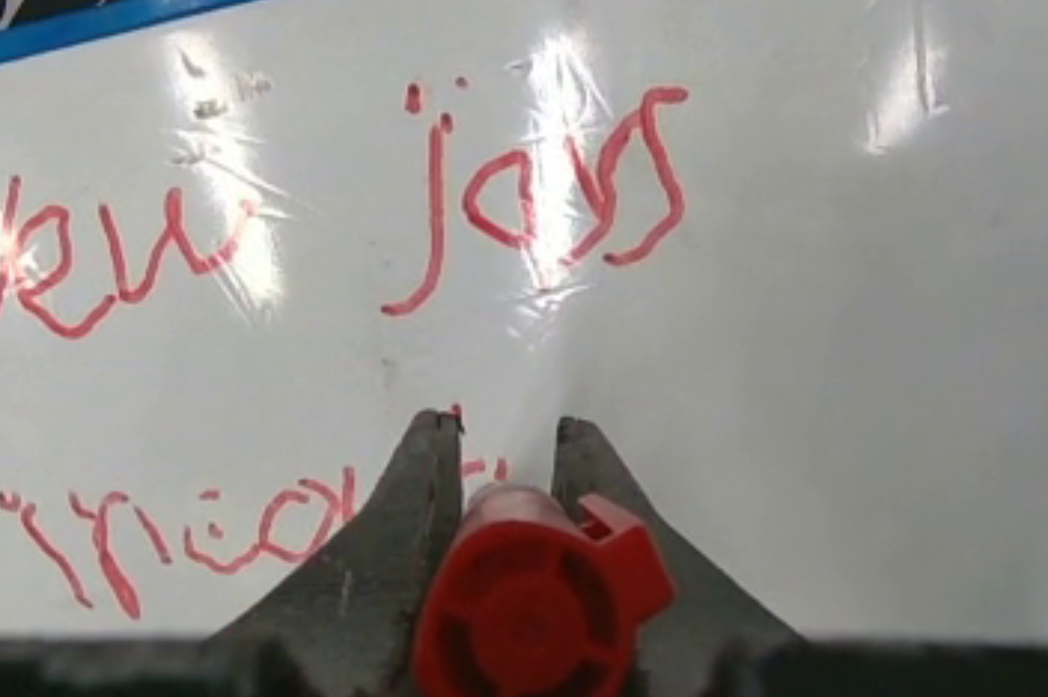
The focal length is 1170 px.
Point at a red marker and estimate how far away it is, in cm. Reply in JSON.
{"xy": [537, 603], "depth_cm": 7.8}
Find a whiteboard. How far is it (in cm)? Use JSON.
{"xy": [808, 156], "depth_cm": 19.7}
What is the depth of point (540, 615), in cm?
7.8
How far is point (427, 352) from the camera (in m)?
0.22
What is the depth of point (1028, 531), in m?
0.21
